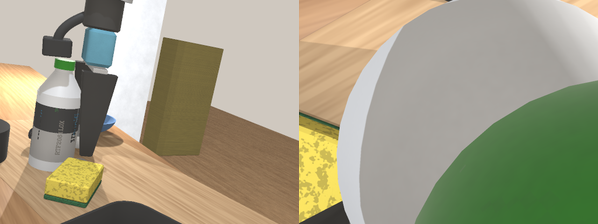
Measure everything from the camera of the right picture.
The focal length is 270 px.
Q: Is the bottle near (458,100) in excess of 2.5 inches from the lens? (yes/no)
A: No
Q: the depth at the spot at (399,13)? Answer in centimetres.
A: 16.3
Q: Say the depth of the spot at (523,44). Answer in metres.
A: 0.031
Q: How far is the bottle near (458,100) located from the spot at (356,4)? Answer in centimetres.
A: 16.0
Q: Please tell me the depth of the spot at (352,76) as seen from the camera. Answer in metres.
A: 0.165
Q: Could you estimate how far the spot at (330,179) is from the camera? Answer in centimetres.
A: 14.0
